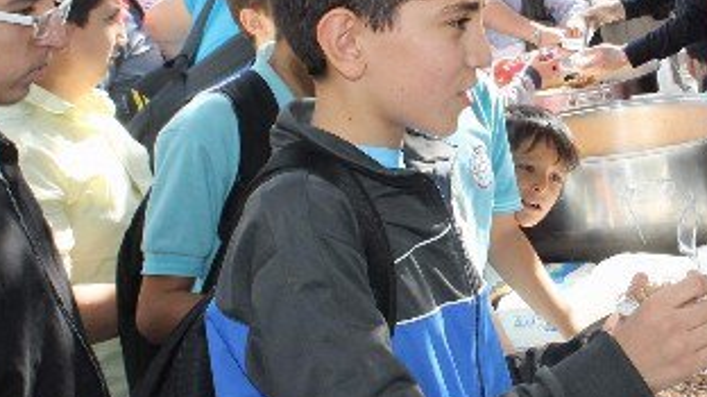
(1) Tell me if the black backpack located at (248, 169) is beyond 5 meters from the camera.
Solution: no
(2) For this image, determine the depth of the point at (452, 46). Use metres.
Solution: around 2.10 meters
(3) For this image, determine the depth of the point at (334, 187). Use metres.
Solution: around 1.96 meters
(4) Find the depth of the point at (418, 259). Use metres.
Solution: around 2.04 meters
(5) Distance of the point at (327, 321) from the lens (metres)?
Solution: around 1.87 meters
